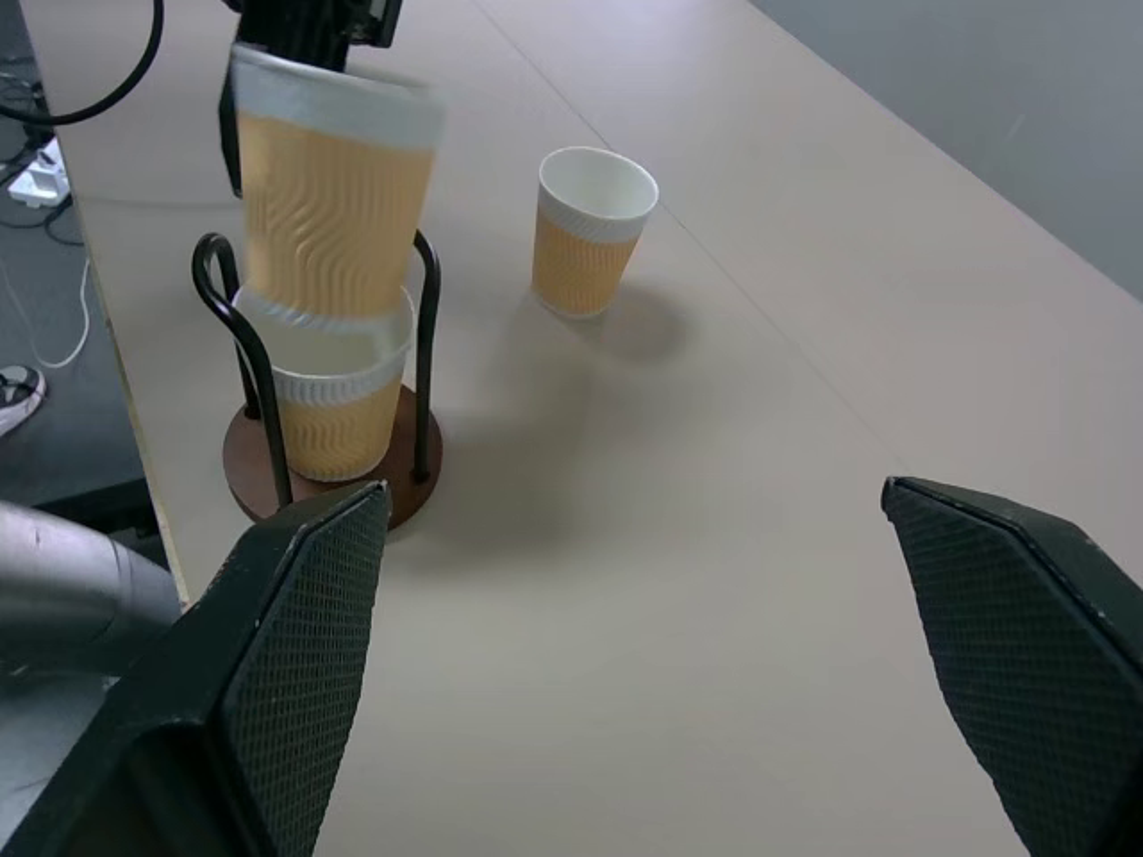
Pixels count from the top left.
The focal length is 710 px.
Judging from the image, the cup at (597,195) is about 0.102 m long.
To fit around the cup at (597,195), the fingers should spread 0.060 m.
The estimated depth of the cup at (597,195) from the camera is 0.443 m.
